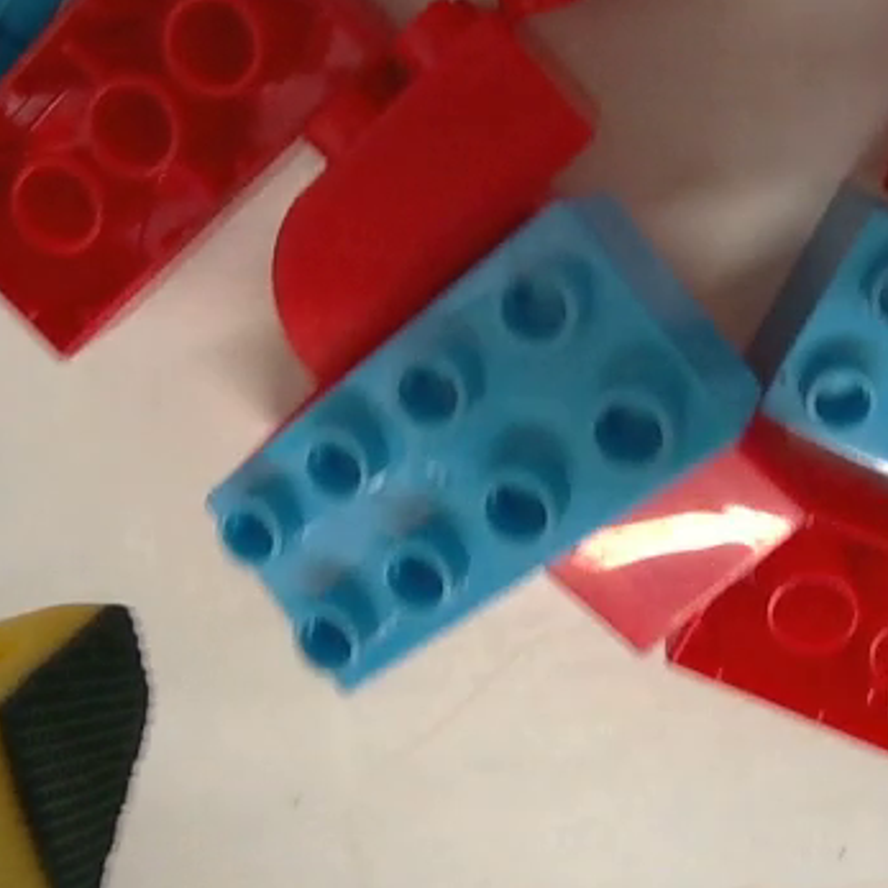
**Along its longest axis, how long is the blue eight-stud brick? Report lengths in mm.**
65

**how wide the blue eight-stud brick is? Report lengths in mm.**
31

**Report the depth value at the blue eight-stud brick. Report lengths in mm.**
115

